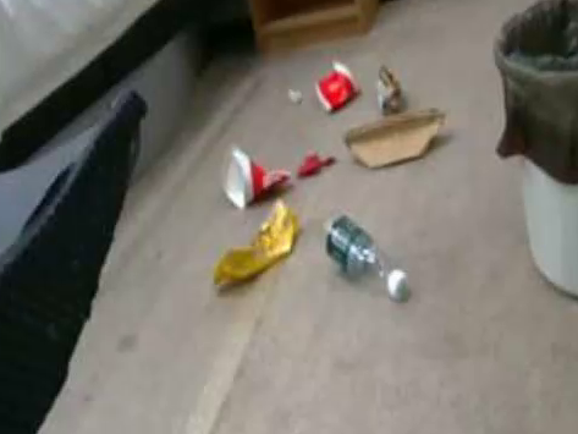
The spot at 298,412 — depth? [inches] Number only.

31.1

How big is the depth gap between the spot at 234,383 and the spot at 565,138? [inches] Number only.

7.5

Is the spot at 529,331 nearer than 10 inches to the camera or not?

nope

